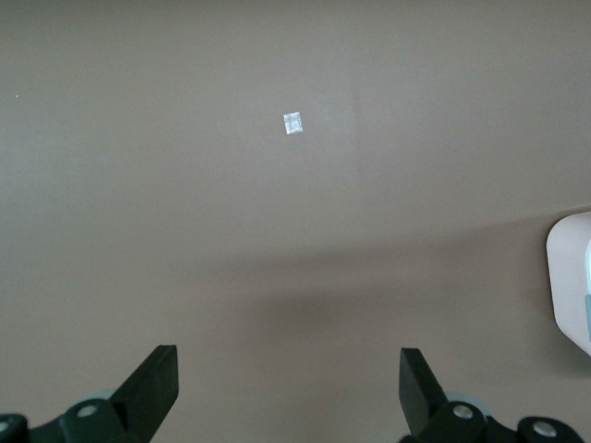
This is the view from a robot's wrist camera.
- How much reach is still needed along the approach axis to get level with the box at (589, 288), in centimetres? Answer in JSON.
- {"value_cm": 26.1}
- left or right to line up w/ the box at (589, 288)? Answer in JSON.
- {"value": "right"}
